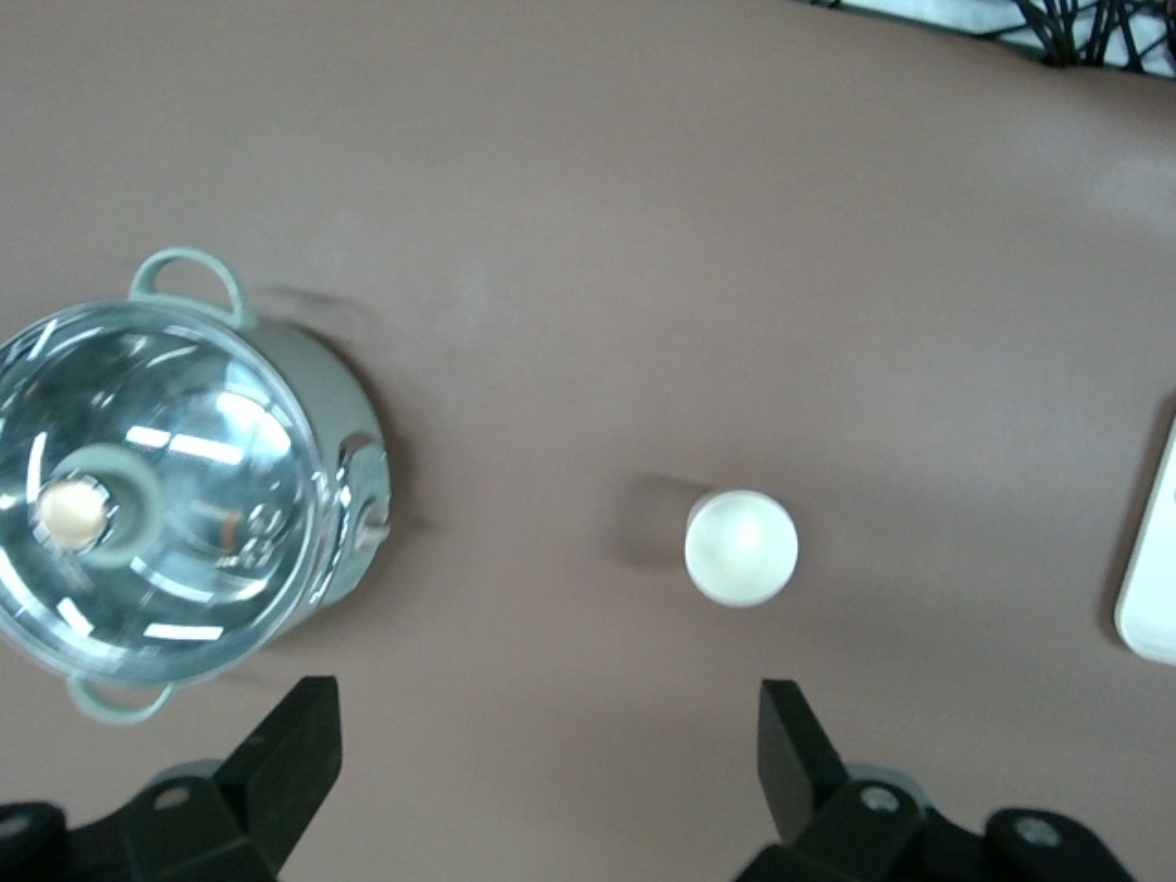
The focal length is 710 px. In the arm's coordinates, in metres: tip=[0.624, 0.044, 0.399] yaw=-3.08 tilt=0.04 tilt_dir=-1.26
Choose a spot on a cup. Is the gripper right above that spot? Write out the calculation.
Cup: at (739, 544)
Going straight down, the gripper lands at: (587, 501)
Offset right in the picture ≈ 0.106 m
Offset up in the picture ≈ -0.023 m
Picture right, in the arm's axes = (cos(yaw), sin(yaw)) = (cos(-3.08), sin(-3.08)) = (-0.998, -0.062)
Picture up, in the arm's axes = (-sin(yaw), cos(yaw)) = (0.062, -0.998)
Move = offset right · picture right + offset up · picture up = 0.106 · (-0.998, -0.062) + (-0.023) · (0.062, -0.998) = (-0.107, 0.016) m
New position = tip + move = (0.624, 0.044) + (-0.107, 0.016) = (0.517, 0.060) m
Length of the move = √((-0.107)² + 0.016²) = 0.108 m
Lined up (within 0.02 m)? 0.108 ≥ 0.02, so no
